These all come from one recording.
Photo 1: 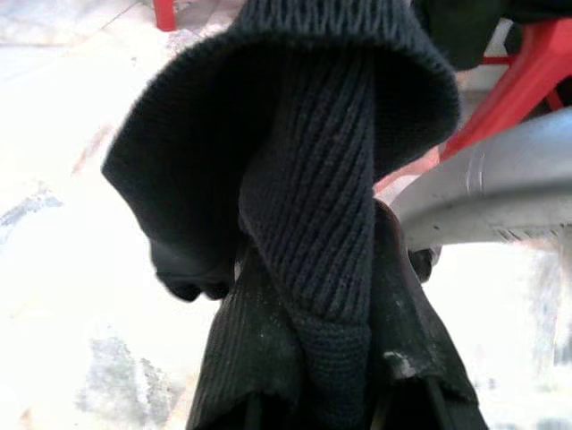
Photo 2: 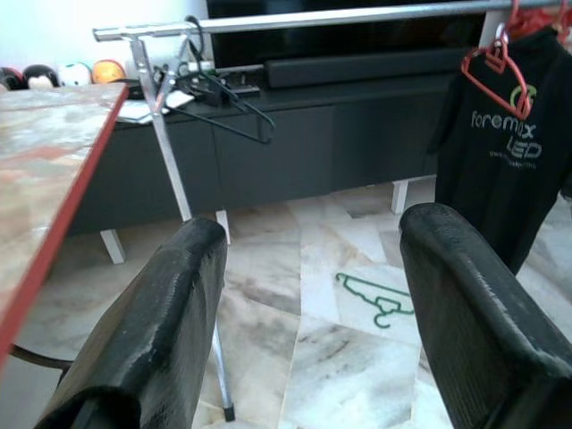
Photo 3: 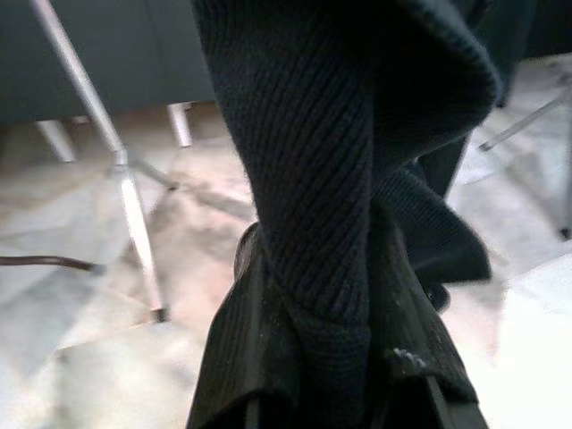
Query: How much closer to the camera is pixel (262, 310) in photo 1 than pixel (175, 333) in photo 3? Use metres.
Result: 0.757 meters
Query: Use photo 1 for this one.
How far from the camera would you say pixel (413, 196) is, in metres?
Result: 0.381 meters
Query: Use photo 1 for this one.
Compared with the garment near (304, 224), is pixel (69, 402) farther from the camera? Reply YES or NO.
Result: YES
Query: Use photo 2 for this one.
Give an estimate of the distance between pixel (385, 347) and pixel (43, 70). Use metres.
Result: 1.321 meters
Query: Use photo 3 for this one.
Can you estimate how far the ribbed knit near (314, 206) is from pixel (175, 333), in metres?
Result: 0.847 meters
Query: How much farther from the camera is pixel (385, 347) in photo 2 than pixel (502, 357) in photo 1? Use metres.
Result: 0.197 meters
